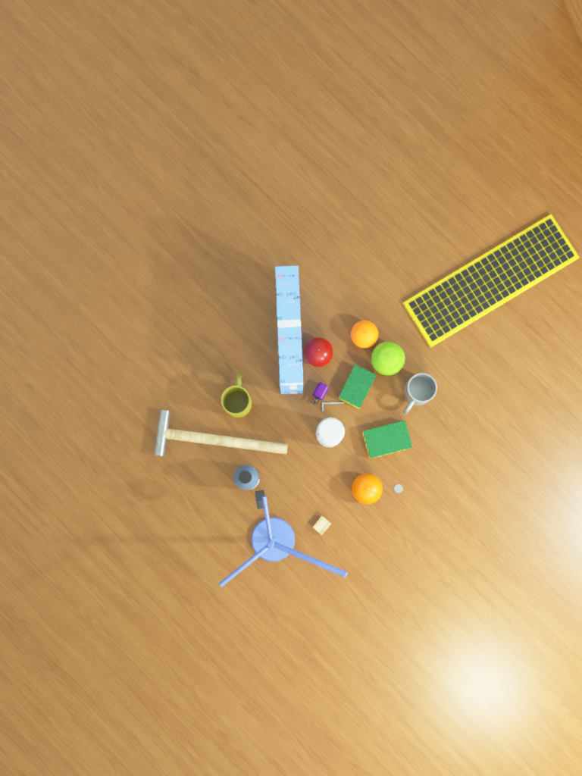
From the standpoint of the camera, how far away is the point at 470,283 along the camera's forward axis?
245.6 cm

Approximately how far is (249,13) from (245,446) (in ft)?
3.646

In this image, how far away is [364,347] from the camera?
241.9 cm

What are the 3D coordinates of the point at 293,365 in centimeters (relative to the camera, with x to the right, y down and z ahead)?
(0.6, -5.1, 224.7)

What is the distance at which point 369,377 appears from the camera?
7.929ft

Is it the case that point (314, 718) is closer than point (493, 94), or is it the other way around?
point (314, 718)

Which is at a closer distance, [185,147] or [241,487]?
[241,487]

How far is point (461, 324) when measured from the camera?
2.445 m

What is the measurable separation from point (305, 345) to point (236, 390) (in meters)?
0.202

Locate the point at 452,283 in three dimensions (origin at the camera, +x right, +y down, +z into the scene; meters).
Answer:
(0.397, -0.257, 2.453)

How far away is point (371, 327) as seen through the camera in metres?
2.402

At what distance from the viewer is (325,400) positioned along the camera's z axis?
2.441 m

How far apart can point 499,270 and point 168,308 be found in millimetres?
823

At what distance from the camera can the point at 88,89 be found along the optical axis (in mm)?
2527

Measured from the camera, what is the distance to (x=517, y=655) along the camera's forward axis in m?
2.375

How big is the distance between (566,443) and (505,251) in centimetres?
49.5
